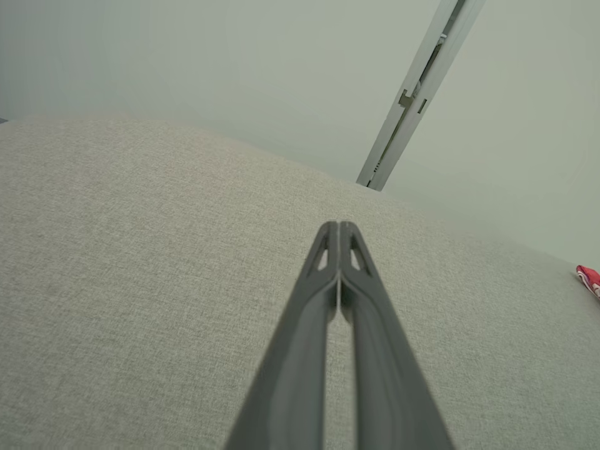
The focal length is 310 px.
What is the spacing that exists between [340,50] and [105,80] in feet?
1.856

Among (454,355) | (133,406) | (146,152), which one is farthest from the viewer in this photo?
(146,152)

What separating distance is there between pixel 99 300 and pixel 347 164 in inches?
26.37

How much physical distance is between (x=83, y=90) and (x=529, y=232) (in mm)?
1269

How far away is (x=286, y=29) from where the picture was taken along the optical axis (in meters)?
0.636

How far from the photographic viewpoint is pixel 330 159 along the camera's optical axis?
79.1 centimetres

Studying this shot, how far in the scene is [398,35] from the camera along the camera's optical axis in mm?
615

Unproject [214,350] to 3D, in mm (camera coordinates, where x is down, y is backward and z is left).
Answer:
(84, -211, 57)

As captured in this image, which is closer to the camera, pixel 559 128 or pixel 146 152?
pixel 146 152

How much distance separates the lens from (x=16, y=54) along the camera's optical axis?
73.1cm

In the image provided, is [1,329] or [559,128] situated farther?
[559,128]

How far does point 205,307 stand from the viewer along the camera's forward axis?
232mm

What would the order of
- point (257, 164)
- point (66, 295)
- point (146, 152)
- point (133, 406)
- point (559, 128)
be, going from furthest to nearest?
point (559, 128) > point (257, 164) > point (146, 152) > point (66, 295) > point (133, 406)

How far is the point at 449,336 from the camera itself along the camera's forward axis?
0.907ft

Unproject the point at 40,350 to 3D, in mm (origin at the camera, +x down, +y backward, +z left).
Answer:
(73, -183, 149)

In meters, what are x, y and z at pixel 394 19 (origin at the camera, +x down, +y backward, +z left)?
(-0.430, -0.600, -0.196)

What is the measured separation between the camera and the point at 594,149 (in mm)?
687

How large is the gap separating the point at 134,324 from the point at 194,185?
0.171m

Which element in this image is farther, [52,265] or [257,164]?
[257,164]

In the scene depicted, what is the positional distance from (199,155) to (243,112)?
39.7 centimetres

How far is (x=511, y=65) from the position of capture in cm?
61.4

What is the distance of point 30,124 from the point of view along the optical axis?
36.5cm

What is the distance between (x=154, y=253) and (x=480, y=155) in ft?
2.553
